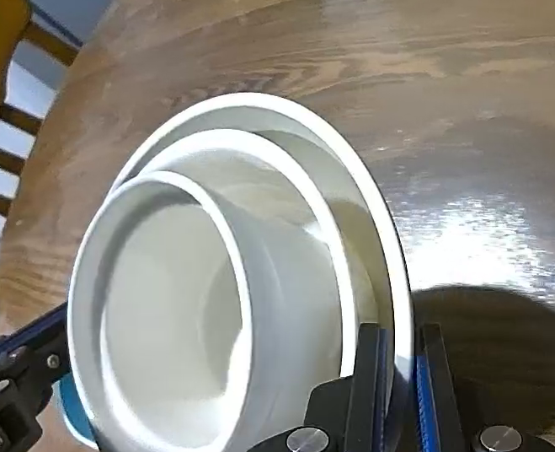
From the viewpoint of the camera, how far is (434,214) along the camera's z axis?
0.235 m

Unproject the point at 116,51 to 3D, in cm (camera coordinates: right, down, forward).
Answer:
(-18.9, -19.1, 54.8)

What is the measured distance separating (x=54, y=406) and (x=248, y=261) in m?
0.342

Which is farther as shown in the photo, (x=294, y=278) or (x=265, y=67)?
(x=265, y=67)

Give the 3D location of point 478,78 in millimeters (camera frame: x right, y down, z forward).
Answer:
(103, -77, 248)

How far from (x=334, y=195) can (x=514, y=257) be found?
11.4 centimetres

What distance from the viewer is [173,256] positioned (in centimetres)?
16.7

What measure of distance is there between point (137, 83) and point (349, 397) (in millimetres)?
444

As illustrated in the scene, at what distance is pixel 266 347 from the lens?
112 millimetres

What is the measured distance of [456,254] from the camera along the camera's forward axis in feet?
0.726

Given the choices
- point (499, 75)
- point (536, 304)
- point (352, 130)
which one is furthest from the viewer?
point (352, 130)

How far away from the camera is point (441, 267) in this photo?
0.223 metres

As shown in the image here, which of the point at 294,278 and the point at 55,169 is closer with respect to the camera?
the point at 294,278

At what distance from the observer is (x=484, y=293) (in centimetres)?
20.6

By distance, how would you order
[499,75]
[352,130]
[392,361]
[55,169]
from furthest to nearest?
[55,169] > [352,130] > [499,75] > [392,361]

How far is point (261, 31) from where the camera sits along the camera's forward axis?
0.382m

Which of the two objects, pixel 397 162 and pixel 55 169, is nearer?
pixel 397 162

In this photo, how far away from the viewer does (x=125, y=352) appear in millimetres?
166

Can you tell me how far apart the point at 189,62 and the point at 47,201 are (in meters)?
0.213

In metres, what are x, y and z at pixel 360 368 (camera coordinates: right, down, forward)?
(0.016, 0.028, 0.099)

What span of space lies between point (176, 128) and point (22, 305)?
38.6cm

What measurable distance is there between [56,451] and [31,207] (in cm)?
27.5

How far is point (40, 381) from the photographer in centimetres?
15.9
